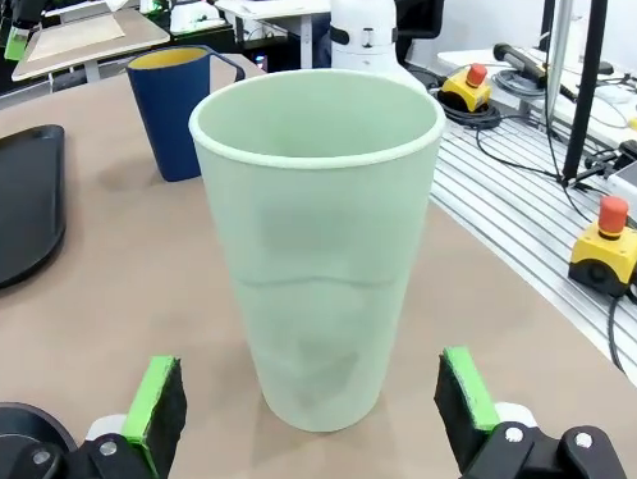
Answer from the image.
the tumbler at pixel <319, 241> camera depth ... 13.8 centimeters.
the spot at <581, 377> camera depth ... 24.4 centimeters.
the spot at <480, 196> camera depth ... 66.2 centimeters.
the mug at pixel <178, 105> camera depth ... 38.2 centimeters.
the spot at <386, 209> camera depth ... 13.6 centimeters.
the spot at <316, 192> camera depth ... 12.5 centimeters.
